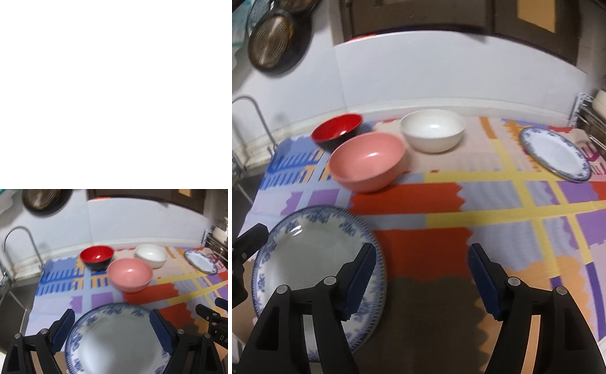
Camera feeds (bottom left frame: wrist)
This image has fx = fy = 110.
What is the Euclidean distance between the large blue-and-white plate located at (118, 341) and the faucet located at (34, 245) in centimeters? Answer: 41.2 cm
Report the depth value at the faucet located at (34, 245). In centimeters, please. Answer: 29.0 cm
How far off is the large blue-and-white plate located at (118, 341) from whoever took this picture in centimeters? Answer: 18.9 cm
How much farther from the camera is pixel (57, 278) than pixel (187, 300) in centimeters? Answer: 9.4 cm
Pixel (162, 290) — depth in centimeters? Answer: 29.3 cm
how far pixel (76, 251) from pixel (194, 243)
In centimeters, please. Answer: 68.9 cm
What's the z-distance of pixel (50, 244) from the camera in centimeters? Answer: 39.0 cm
